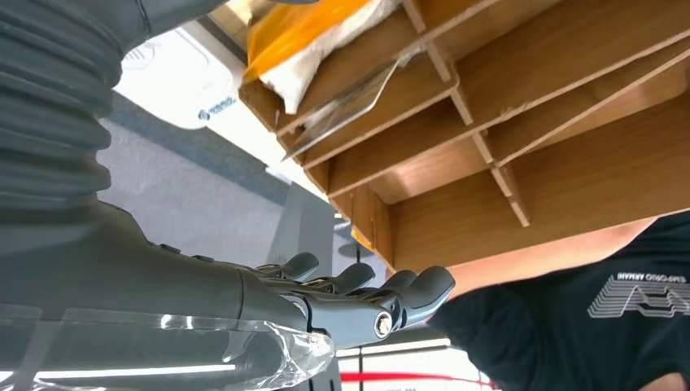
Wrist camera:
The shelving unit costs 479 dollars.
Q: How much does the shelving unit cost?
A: The shelving unit costs 479 dollars.
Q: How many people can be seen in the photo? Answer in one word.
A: One
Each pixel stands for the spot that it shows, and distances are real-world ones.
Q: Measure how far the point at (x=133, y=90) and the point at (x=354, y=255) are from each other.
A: 281.4 centimetres.
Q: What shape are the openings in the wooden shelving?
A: Rectangular
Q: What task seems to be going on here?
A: A robot hand seems to be reaching near a wooden shelf, perhaps to handle items on it.
